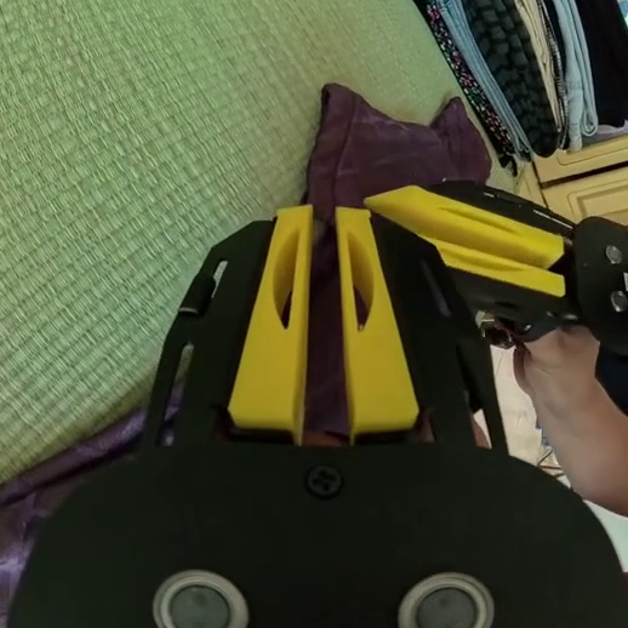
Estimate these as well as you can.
Compare the depth of the spot at (201, 89) and the spot at (593, 6). Which is farther?
A. the spot at (593, 6)
B. the spot at (201, 89)
-> A. the spot at (593, 6)
Please determine whether the spot at (127, 30) is closer to the camera than the spot at (567, 115).
A. No
B. Yes
-> B. Yes
What distance separates the spot at (96, 57) from the camera?
A. 16.6 centimeters
B. 23.8 centimeters
-> A. 16.6 centimeters
Report the depth value at the spot at (152, 73).
A. 10.3 centimeters
B. 5.4 centimeters
C. 2.9 centimeters
D. 19.5 centimeters
-> D. 19.5 centimeters
